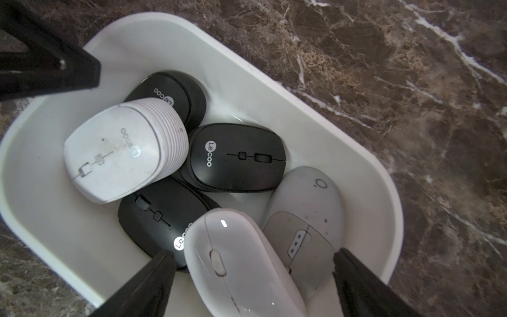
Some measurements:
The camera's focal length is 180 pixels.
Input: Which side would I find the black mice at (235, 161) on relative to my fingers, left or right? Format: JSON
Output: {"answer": "left"}
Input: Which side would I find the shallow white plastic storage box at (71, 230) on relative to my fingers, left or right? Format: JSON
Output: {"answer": "left"}
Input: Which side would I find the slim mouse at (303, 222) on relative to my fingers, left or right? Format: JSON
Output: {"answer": "right"}
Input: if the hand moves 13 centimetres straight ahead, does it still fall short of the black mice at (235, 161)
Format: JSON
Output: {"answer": false}
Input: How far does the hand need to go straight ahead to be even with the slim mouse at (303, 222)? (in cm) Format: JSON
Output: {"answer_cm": 3.9}
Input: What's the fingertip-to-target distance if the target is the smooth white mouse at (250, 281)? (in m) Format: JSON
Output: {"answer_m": 0.019}
